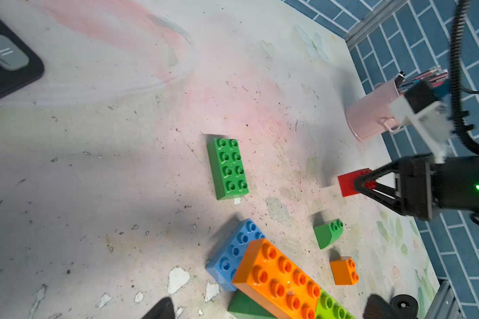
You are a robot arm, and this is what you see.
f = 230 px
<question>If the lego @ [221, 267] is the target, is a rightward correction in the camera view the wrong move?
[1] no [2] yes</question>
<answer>[2]</answer>
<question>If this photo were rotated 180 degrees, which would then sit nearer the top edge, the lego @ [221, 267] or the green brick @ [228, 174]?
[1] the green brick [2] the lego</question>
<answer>[2]</answer>
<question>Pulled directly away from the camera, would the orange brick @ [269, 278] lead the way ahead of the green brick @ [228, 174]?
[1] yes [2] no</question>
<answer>[2]</answer>
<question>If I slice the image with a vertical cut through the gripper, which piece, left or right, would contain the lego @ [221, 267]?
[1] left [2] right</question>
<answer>[1]</answer>
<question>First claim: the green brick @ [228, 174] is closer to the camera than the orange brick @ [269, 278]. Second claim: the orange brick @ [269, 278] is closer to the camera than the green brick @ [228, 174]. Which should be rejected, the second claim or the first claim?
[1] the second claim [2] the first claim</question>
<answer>[2]</answer>
